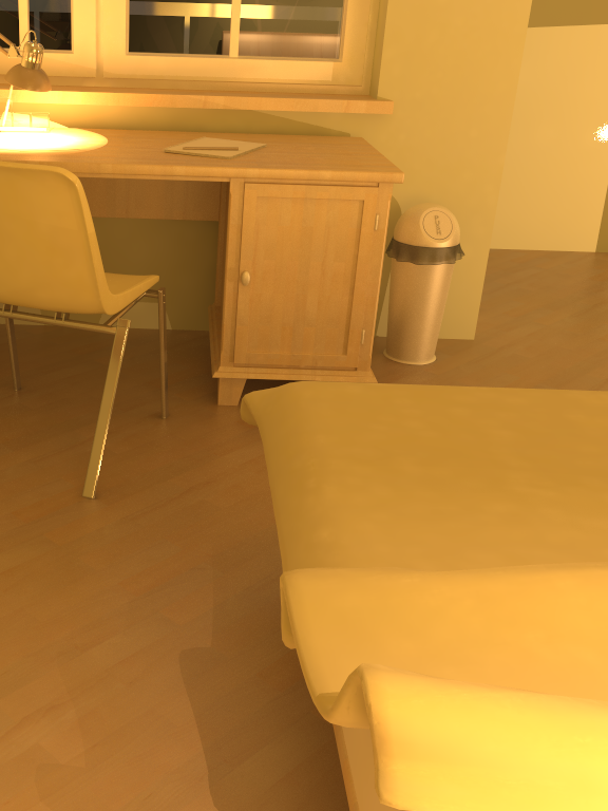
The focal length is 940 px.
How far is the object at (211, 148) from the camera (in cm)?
276.1
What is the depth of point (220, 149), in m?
2.822
